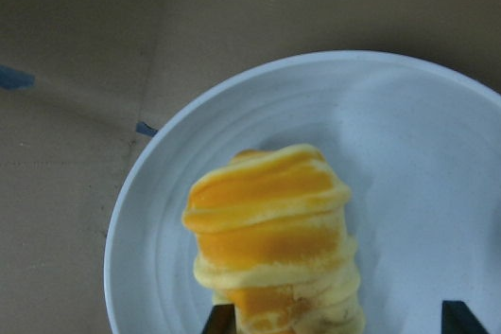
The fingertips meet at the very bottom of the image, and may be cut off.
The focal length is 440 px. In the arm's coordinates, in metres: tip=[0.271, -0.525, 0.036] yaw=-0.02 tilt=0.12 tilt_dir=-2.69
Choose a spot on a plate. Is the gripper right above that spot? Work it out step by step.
Plate: at (469, 209)
Spot straight below the gripper: (336, 317)
Offset right in the picture: about 0.055 m
Offset up in the picture: about 0.031 m
Picture right, in the arm's axes = (cos(yaw), sin(yaw)) = (cos(-0.02), sin(-0.02)) = (1.000, -0.020)
Picture up, in the arm's axes = (-sin(yaw), cos(yaw)) = (0.020, 1.000)
Move = offset right * picture right + offset up * picture up = 0.055 * (1.000, -0.020) + 0.031 * (0.020, 1.000) = (0.056, 0.030) m
Goal = tip + move = (0.271, -0.525) + (0.056, 0.030) = (0.327, -0.495) m
Distance to move = sqrt(0.056^2 + 0.030^2) = 0.064 m
Lined up (within 0.02 m)? 0.064 >= 0.02, so no
